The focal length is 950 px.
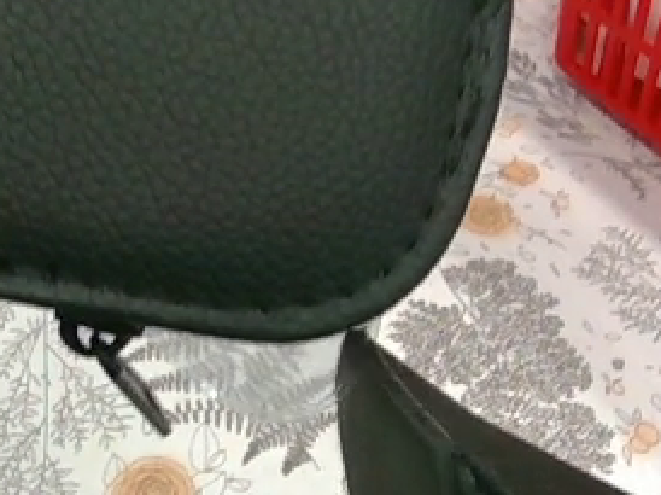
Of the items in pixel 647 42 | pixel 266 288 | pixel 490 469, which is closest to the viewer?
pixel 490 469

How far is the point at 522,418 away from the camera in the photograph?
18.23 inches

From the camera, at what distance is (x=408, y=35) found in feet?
0.380

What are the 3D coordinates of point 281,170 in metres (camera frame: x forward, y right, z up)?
(0.114, -0.006, 0.009)

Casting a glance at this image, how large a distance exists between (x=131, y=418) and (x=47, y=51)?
14.27 inches

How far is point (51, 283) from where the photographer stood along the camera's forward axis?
0.113 meters

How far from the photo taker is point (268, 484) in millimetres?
434

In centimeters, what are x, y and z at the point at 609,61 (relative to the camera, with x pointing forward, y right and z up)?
(55.9, 15.2, 10.3)

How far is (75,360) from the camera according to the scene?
0.466m

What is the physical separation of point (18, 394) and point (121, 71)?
1.238 ft

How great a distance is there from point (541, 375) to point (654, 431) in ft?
0.177

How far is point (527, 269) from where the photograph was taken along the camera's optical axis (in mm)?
517

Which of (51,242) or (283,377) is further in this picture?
(283,377)

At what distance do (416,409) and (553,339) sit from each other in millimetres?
390

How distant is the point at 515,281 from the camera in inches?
20.19

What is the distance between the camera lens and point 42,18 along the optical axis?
10.8cm

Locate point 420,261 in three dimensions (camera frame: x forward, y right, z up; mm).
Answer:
(120, 11, -2)

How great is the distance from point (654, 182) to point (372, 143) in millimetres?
476

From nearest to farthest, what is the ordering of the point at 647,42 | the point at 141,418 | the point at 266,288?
the point at 266,288 → the point at 141,418 → the point at 647,42

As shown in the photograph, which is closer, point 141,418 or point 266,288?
point 266,288

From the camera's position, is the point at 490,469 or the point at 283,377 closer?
the point at 490,469

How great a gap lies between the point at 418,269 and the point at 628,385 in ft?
1.261

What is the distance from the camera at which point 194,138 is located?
112mm
